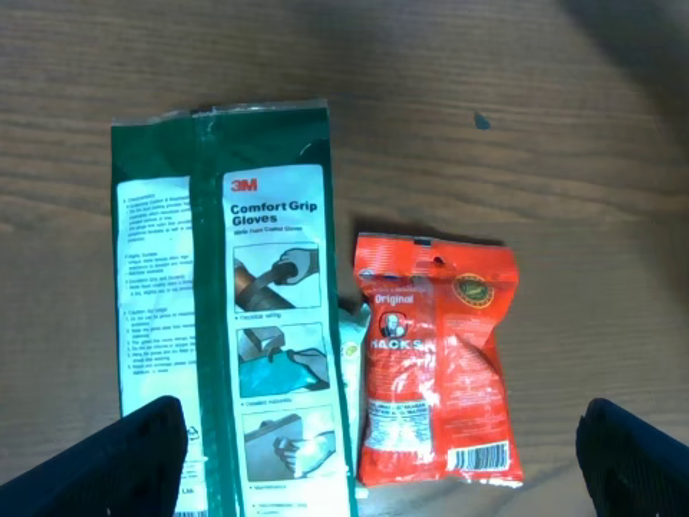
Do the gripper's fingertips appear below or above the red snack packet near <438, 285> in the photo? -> Below.
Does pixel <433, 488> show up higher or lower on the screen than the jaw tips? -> Lower.
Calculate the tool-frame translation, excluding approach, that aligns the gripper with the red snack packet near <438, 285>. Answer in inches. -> Right by 1.5 inches; down by 3.0 inches.
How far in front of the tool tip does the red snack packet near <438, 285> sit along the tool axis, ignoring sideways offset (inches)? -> 7.6 inches.
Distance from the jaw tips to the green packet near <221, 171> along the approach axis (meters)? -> 0.205 meters.
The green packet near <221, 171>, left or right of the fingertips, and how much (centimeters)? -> Left by 9.6 centimeters.
